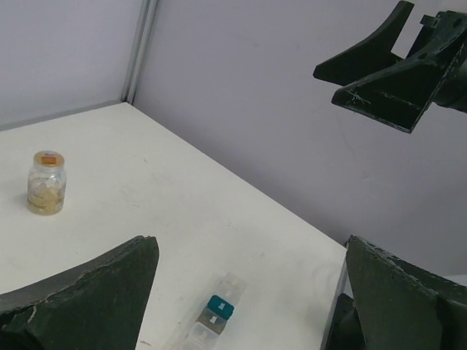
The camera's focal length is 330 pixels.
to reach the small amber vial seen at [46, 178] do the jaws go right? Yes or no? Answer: No
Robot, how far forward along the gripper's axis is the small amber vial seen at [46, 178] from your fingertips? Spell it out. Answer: Ten inches
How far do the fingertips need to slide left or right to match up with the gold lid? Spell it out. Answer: Left by twelve inches
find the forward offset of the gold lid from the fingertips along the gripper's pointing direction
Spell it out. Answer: Ten inches
